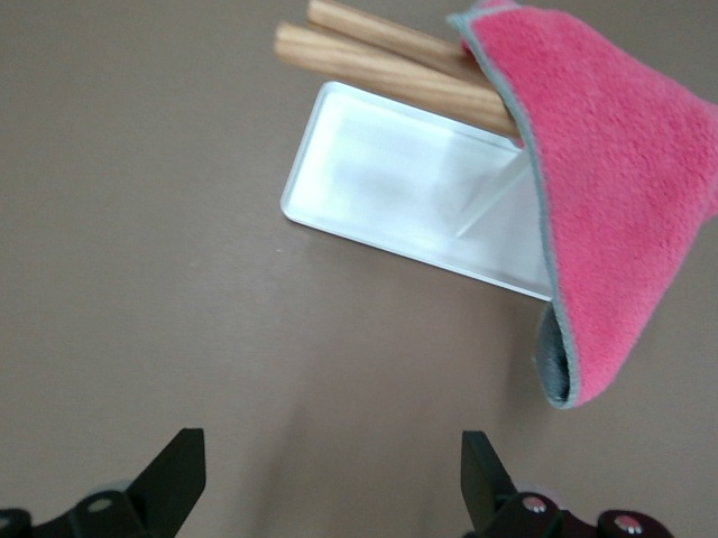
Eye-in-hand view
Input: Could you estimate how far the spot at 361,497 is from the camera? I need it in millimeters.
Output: About 262 mm from the camera.
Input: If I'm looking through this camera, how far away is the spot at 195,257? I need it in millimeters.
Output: The camera is 278 mm from the spot at 195,257.
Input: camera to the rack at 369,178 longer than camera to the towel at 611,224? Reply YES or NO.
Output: YES
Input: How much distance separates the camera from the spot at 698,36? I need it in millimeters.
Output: 351 mm from the camera.
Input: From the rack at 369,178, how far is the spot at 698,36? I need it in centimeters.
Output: They're about 30.0 cm apart.
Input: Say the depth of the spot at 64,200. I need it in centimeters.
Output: That's 27.7 cm.
